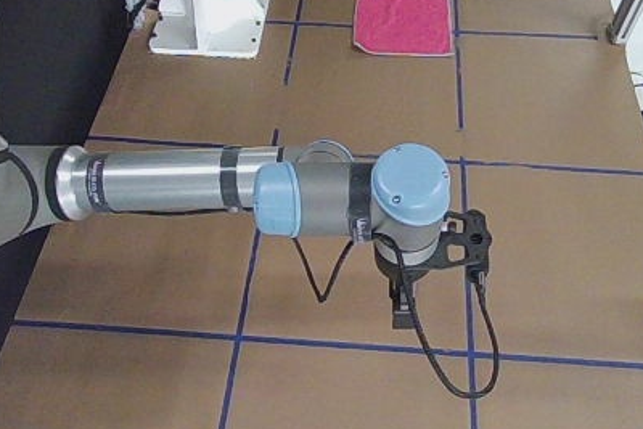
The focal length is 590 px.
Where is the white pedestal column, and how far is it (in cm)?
(204, 7), 136.2 cm
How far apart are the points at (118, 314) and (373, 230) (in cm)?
65.9
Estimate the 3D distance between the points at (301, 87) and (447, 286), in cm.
56.7
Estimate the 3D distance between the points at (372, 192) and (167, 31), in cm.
104.6
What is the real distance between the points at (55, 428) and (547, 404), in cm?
78.5
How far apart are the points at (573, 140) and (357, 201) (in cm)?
84.3
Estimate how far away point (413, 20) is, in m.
1.48
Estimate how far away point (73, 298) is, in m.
1.06
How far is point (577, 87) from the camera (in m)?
1.36
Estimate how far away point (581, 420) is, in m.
0.94
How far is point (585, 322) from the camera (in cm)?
103.8
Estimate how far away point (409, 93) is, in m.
1.34
